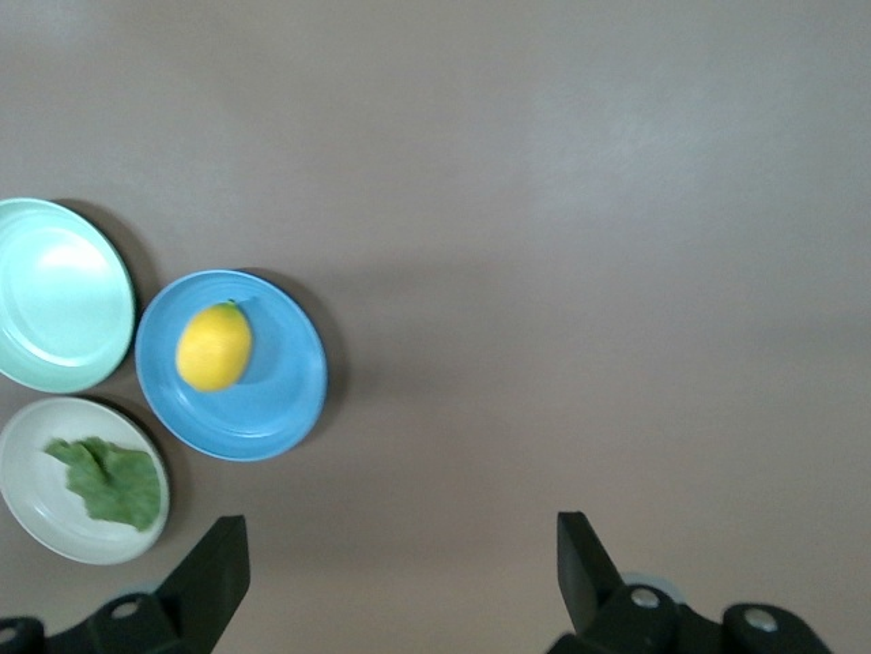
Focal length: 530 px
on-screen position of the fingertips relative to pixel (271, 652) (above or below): above
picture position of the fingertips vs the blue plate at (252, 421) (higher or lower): lower
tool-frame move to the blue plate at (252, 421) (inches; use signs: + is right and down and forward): [-7.1, 3.2, 14.8]
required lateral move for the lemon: left
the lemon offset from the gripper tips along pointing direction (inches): 12.7
